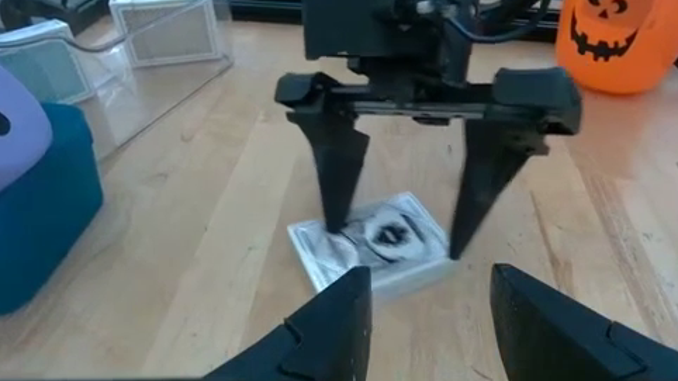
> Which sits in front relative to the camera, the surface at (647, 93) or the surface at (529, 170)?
surface at (529, 170)
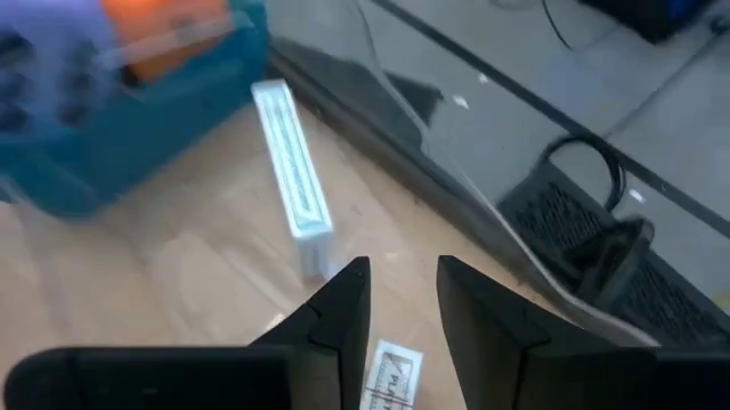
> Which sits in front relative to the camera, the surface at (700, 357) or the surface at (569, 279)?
surface at (700, 357)
